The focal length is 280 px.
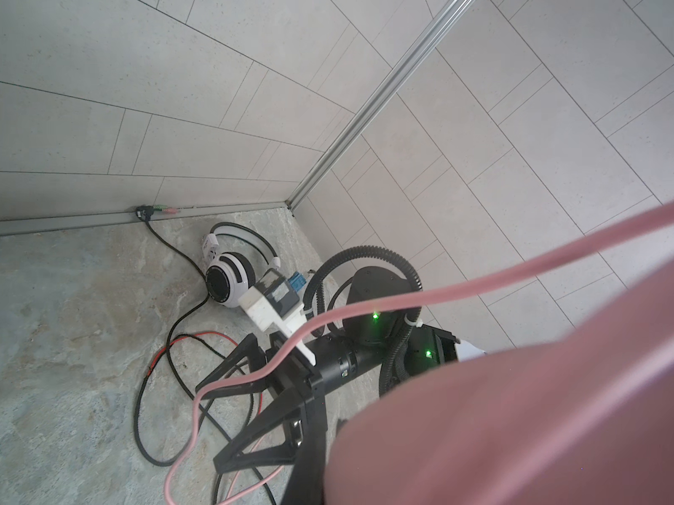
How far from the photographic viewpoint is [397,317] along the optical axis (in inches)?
10.79

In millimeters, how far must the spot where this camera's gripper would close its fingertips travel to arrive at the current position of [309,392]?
159

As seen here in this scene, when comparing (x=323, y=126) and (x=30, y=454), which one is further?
(x=323, y=126)

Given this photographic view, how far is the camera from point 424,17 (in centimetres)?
66.0

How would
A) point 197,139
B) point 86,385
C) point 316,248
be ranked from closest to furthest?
point 86,385 → point 197,139 → point 316,248

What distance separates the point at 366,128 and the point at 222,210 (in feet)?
1.498

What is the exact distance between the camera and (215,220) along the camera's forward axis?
0.670 meters

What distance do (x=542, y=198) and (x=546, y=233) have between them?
7.7 centimetres

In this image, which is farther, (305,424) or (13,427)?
(13,427)

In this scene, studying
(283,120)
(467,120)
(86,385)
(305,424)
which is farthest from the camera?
(467,120)

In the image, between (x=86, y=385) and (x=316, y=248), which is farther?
(x=316, y=248)

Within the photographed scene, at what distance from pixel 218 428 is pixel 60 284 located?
12.01 inches

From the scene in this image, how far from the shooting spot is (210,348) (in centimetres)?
48.6

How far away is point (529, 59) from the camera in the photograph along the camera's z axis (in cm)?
64.3

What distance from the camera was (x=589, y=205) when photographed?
25.18 inches

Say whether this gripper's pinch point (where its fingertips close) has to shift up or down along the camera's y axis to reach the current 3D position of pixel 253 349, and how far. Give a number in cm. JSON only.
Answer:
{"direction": "down", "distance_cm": 4.7}

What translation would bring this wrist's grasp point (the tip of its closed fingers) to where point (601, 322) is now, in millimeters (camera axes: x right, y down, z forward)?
(70, -40, -20)

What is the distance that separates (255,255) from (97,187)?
325 mm

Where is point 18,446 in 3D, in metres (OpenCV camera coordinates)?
(-0.346, 0.196, 0.279)

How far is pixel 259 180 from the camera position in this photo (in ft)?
2.529

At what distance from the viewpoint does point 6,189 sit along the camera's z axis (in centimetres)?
37.4

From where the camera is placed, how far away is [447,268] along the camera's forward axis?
2.616ft

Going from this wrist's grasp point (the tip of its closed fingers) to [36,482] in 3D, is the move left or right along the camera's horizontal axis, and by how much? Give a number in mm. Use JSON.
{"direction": "left", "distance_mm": 317}

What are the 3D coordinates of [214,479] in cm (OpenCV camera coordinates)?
(-17.7, 30.7, 38.5)

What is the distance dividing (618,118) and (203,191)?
2.860ft

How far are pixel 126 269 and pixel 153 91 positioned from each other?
26.6 cm

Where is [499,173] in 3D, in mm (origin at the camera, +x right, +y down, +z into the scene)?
(385, -174, 703)
